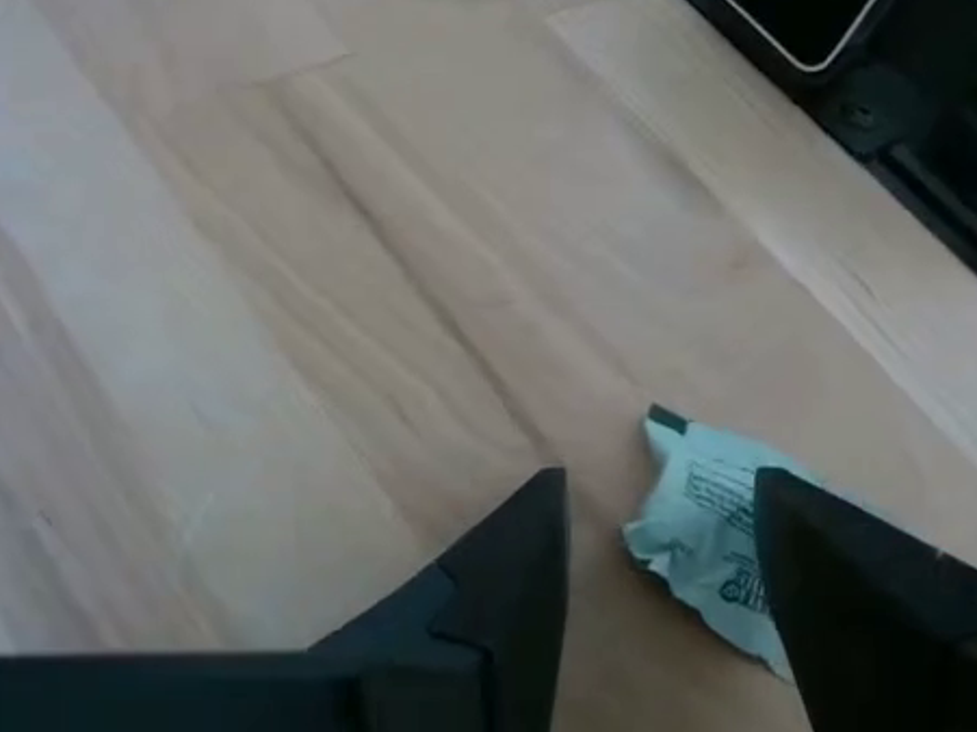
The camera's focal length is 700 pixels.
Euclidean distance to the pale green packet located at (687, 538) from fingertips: 0.011 meters.
